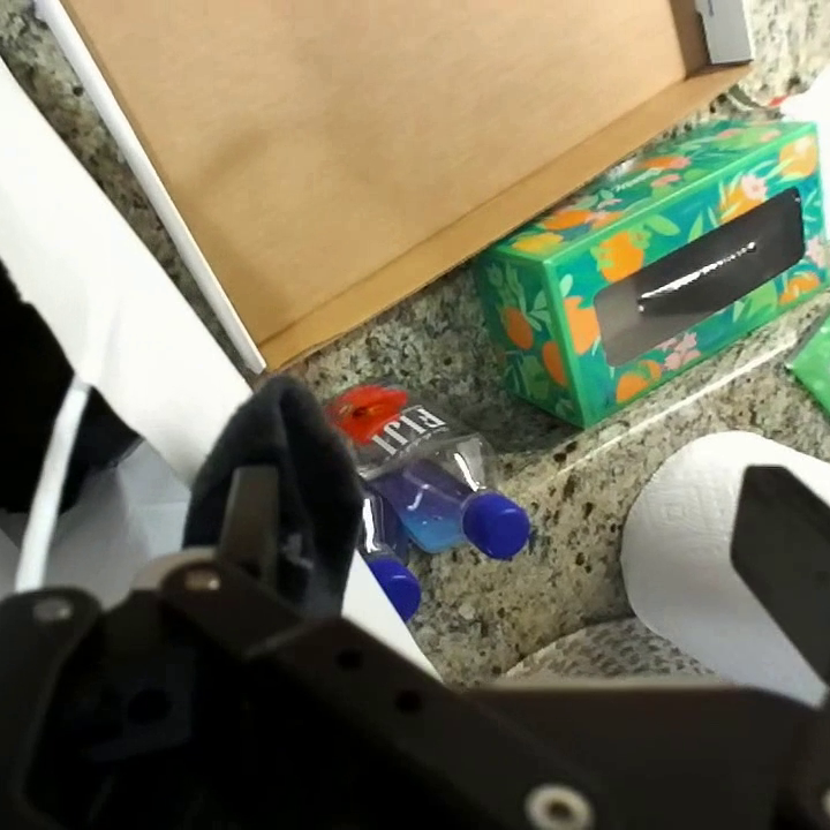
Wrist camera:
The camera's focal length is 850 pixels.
Query: Exceeds 9 centimetres in width: the tissue box @ (665, 263)?
Result: yes
Query: What is the real-world size of the tissue box @ (665, 263) at its longest?
Result: 23.7 centimetres
Query: Tell me the distance from the viewpoint to the tissue box @ (665, 263).
Result: 53.1 centimetres
